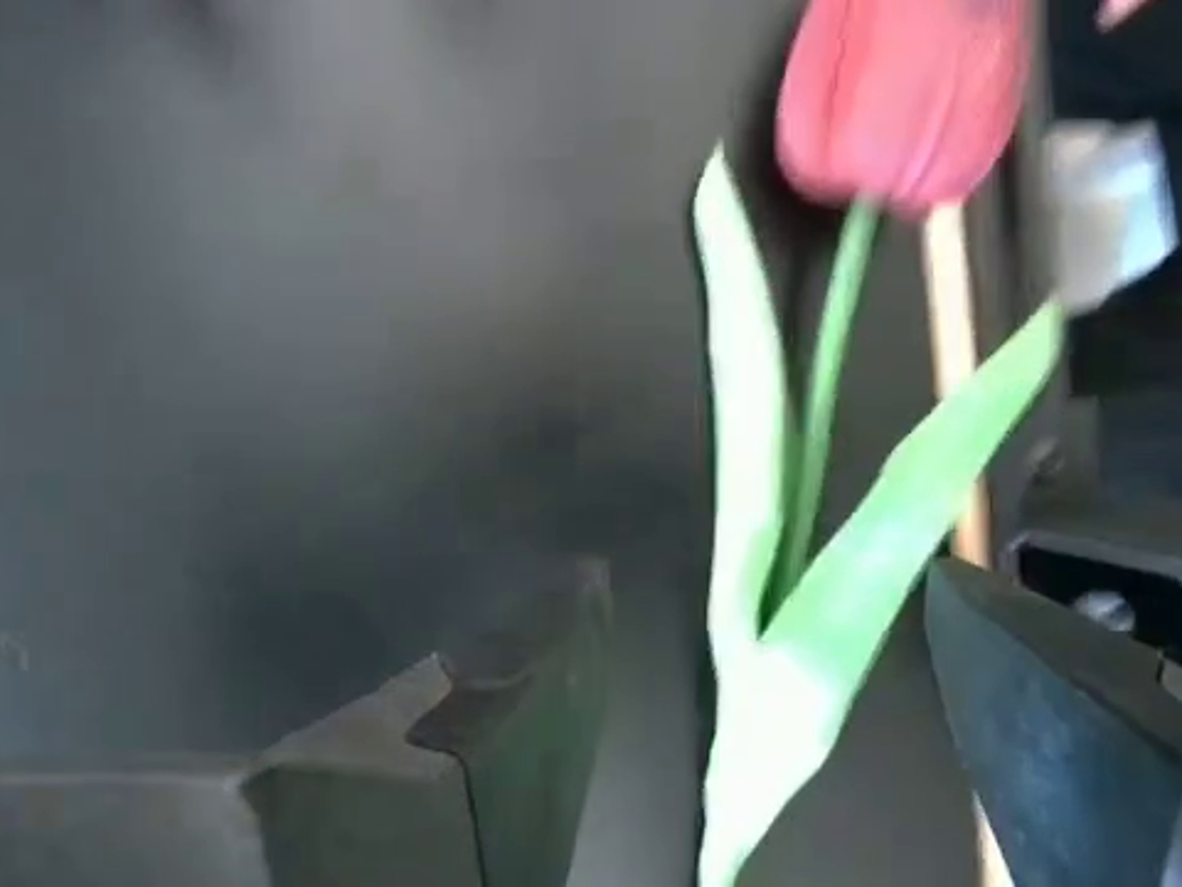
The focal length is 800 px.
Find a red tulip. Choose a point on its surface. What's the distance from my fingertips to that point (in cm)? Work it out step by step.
Where the fingertips would meet: at (775, 591), depth ≈ 11.0 cm
Red tulip: at (895, 99), depth ≈ 11.8 cm
Ahead = object depth - fingertip depth = 11.8 - 11.0 = 0.8 cm
Right of the fingertips ≈ 1.9 cm
Down from the fingertips ≈ -7.1 cm
Distance = sqrt(ahead^2 + right^2 + down^2) = sqrt(0.8^2 + 1.9^2 + (-7.1)^2) = 7.4 cm
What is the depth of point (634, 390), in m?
0.124
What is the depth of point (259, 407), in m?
0.111
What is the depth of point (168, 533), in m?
0.109
